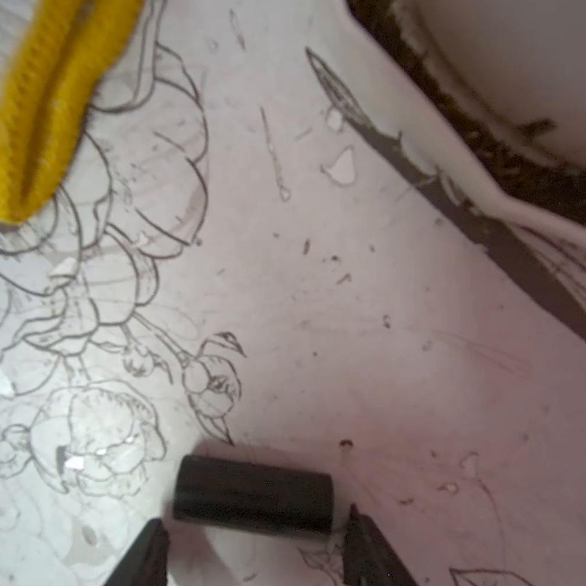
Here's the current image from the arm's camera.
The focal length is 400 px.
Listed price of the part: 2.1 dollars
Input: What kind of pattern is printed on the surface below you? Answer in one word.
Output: Floral
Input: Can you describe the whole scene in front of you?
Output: I'm looking down at a pale, worn surface printed with dark line drawings of flowers and marked with scuffs and specks. A black cylinder lies near my gripper fingers at the bottom, and something yellow and textured is at the upper left. At the upper right is part of a white-rimmed object with rough brown material inside its edge.
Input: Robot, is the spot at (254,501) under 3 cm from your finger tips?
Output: Yes
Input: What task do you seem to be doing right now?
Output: I seem to be picking up or setting down a small black cylinder with my gripper.
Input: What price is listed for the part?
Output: 2.1 dollars
